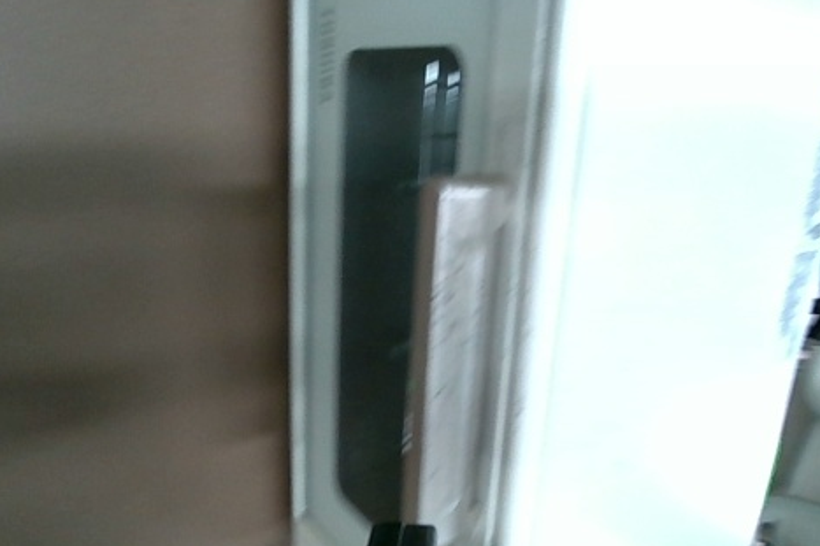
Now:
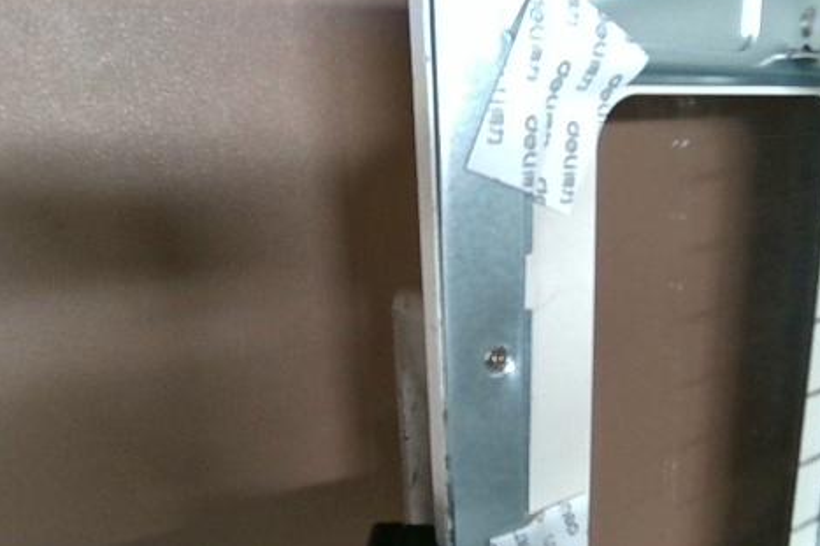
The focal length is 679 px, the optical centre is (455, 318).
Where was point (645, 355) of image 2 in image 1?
[160, 207]
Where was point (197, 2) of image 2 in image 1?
out of view
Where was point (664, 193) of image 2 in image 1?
[167, 97]
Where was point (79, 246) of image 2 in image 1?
out of view
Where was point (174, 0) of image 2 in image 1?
out of view
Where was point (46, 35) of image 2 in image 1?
out of view
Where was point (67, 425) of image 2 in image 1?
out of view
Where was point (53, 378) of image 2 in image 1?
out of view
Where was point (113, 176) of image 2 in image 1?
out of view
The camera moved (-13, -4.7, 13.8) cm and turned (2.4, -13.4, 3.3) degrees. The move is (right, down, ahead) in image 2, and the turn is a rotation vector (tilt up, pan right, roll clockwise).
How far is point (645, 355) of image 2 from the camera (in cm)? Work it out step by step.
In image 1: (160, 207)
Lens distortion: small
With the camera's turn undone = (160, 207) rotated by (-2.4, 13.4, -3.3) degrees = (331, 254)
Parallax in x = 331 − 645 = -314 px
Pixels from centre = 331 − 455 = -124 px
Depth = (focal length × move right − pixels from centre × move ahead) ÷ parallax = (679 × (-13) − (-124) × 13.8) ÷ (-314) = (-8827 − (-1711.2)) ÷ (-314) = -7115.8 ÷ (-314) = 22.7 cm
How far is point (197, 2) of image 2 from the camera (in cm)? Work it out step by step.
In image 1: out of view, so can't triangulate
Estimated depth ≈ 14.4 cm
